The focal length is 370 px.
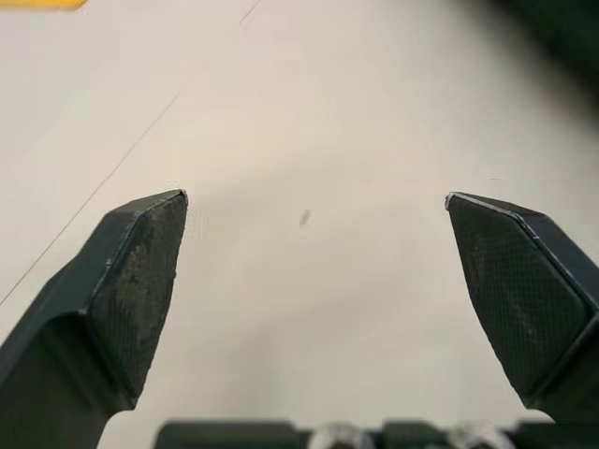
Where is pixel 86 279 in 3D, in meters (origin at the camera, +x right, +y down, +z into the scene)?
(-0.033, 0.009, 0.057)

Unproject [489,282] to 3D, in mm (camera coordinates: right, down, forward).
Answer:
(41, 13, 78)

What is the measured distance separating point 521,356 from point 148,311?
7.2 cm

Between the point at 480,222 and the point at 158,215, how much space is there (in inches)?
2.74

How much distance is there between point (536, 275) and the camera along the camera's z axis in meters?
0.064

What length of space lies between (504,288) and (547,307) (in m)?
0.012

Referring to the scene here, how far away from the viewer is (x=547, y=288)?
0.062 metres

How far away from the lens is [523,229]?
0.068 meters

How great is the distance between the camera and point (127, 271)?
0.063m

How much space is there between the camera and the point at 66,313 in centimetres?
5.4

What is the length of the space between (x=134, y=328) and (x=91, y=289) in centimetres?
1.4

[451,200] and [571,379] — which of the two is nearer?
[571,379]

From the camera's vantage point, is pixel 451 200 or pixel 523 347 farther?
pixel 451 200

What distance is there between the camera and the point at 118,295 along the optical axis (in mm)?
61

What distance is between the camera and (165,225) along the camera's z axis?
0.081 m

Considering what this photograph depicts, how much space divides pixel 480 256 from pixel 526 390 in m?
0.028

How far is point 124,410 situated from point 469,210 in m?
0.084

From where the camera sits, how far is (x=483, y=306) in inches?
3.21

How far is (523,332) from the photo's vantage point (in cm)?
6.8

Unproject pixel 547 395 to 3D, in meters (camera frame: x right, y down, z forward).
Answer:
(0.044, 0.030, 0.064)
